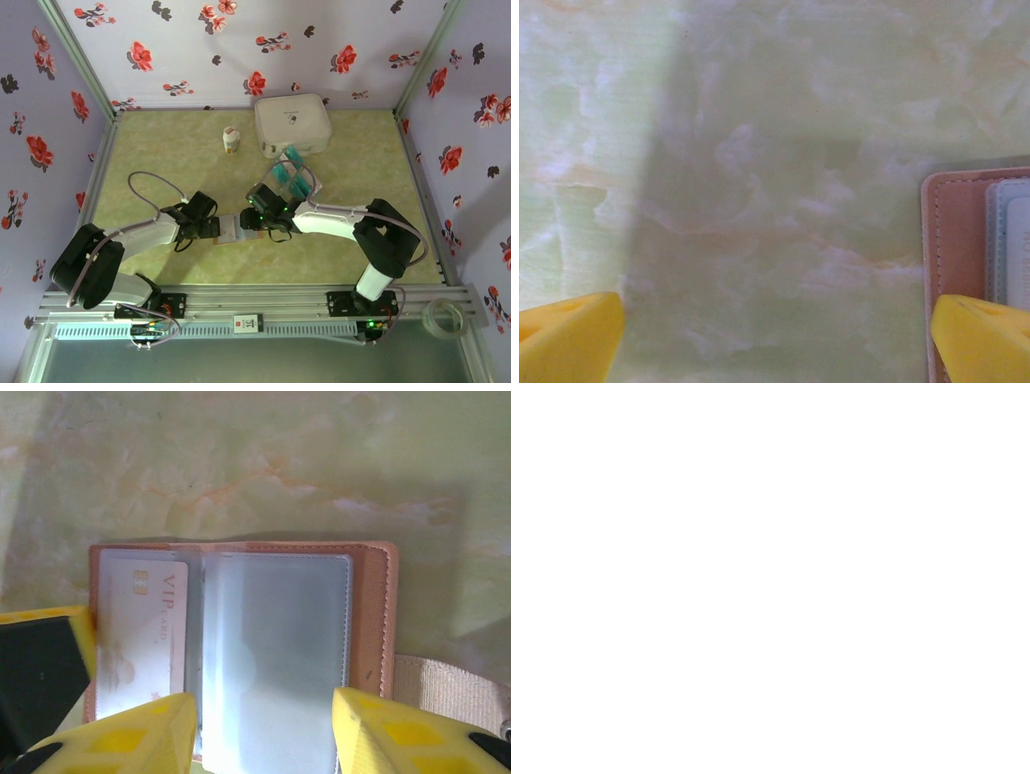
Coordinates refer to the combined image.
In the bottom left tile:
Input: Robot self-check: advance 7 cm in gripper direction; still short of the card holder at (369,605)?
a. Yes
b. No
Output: b
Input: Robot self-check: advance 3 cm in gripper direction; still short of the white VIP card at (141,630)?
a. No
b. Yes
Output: b
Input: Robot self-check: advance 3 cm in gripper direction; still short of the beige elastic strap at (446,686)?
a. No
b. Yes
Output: a
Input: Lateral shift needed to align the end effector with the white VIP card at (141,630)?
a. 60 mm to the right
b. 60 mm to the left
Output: b
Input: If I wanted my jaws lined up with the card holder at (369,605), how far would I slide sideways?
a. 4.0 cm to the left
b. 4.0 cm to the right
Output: b
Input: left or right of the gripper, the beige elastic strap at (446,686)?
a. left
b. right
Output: b
